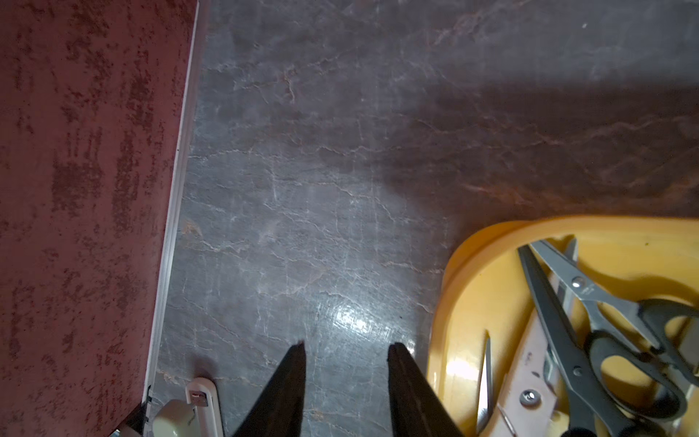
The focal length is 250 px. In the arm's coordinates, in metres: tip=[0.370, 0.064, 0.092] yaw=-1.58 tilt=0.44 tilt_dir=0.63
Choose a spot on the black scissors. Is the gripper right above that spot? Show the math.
Black scissors: at (591, 398)
Going straight down, the gripper lands at: (377, 278)
Gap right in the image ≈ 0.116 m
Gap up in the image ≈ -0.043 m
Image right, in the arm's axes = (cos(yaw), sin(yaw)) = (cos(-1.58), sin(-1.58)) = (-0.009, -1.000)
Image up, in the arm's axes = (-sin(yaw), cos(yaw)) = (1.000, -0.009)
Move = gap right × image right + gap up × image up = 0.116 × (-0.009, -1.000) + (-0.043) × (1.000, -0.009) = (-0.044, -0.116) m
New position = tip + move = (0.370, 0.064) + (-0.044, -0.116) = (0.326, -0.052) m
Length of the move = √((-0.044)² + (-0.116)²) = 0.124 m
Lined up (within 0.02 m)? 0.124 ≥ 0.02, so no
